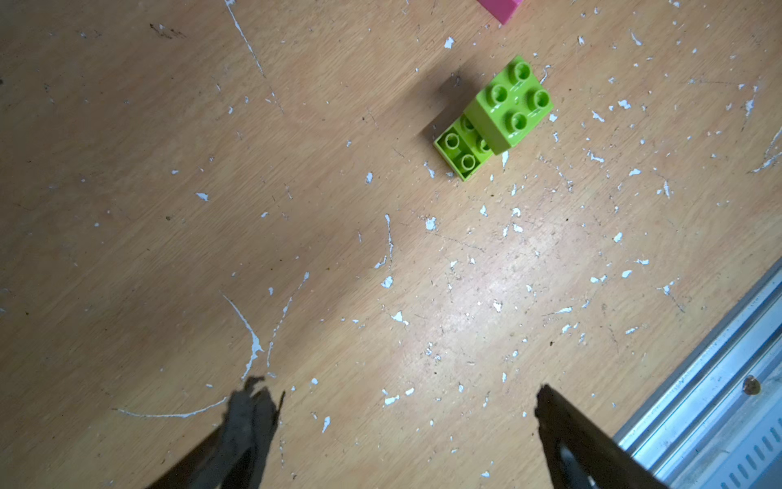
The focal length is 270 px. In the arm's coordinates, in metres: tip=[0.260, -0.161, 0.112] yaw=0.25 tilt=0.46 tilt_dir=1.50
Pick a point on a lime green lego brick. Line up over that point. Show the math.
Lime green lego brick: pixel (509, 107)
Going straight down, the gripper lands at: (378, 317)
Gap right in the picture ~ 0.065 m
Gap up in the picture ~ 0.117 m
Picture right, in the arm's axes = (cos(yaw), sin(yaw)) = (cos(0.25), sin(0.25)) = (0.969, 0.247)
Picture up, in the arm's axes = (-sin(yaw), cos(yaw)) = (-0.247, 0.969)
Move = gap right * picture right + gap up * picture up = 0.065 * (0.969, 0.247) + 0.117 * (-0.247, 0.969) = (0.034, 0.129) m
Target = tip + move = (0.260, -0.161) + (0.034, 0.129) = (0.294, -0.032) m
Length of the move = sqrt(0.034**2 + 0.129**2) = 0.133 m
Already lined up (within 0.02 m)? 0.133 >= 0.02, so no
